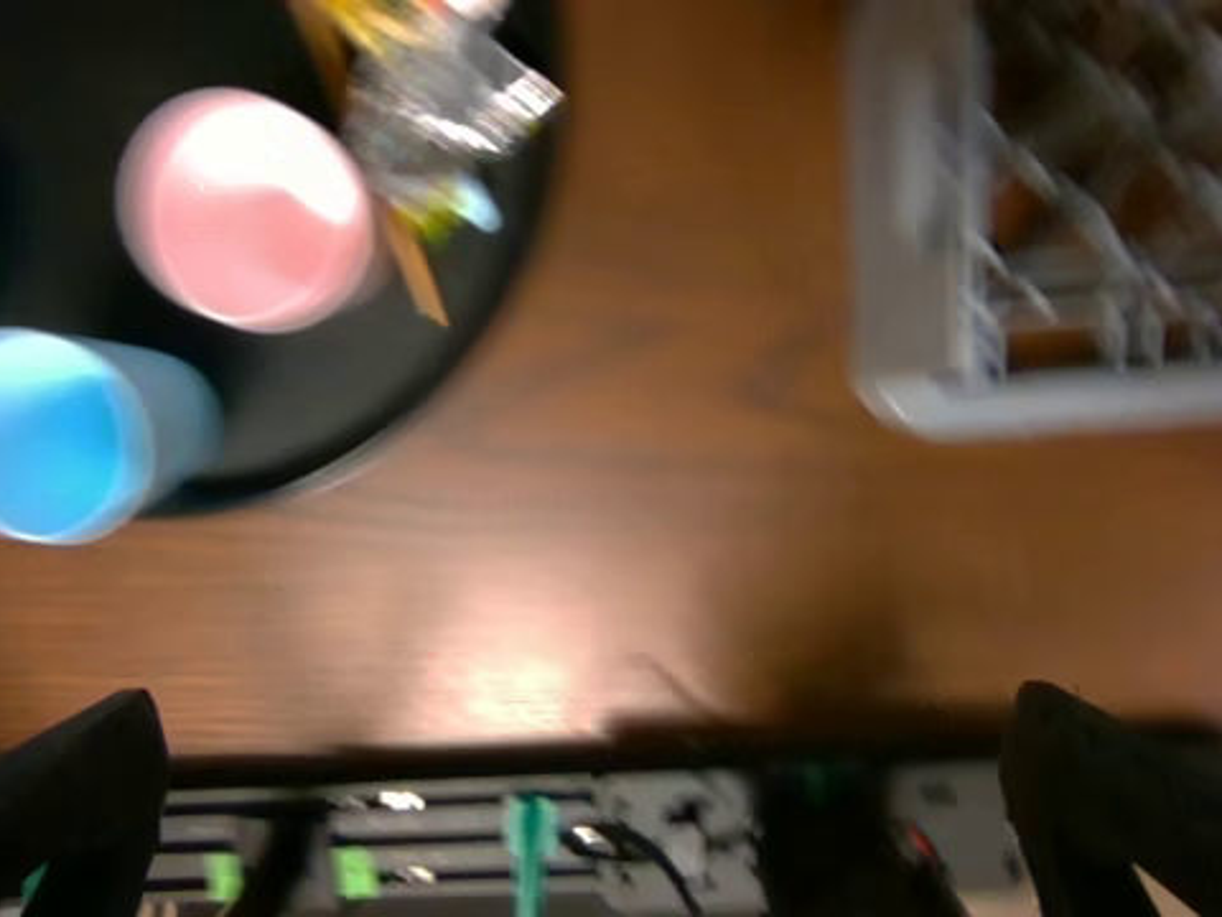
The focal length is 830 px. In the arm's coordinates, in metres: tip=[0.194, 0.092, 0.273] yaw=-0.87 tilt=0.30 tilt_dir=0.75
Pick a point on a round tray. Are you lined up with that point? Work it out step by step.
Round tray: at (16, 85)
Going straight down, the gripper lands at: (595, 451)
Gap right in the image ≈ -0.253 m
Gap up in the image ≈ 0.160 m
Image right, in the arm's axes = (cos(yaw), sin(yaw)) = (cos(-0.87), sin(-0.87)) = (0.645, -0.764)
Image up, in the arm's axes = (-sin(yaw), cos(yaw)) = (0.764, 0.645)
Move = gap right × image right + gap up × image up = -0.253 × (0.645, -0.764) + 0.160 × (0.764, 0.645) = (-0.041, 0.296) m
Goal = tip + move = (0.194, 0.092) + (-0.041, 0.296) = (0.153, 0.388) m
Distance to move = √((-0.041)² + 0.296²) = 0.299 m
Lined up (within 0.02 m)? 0.299 ≥ 0.02, so no
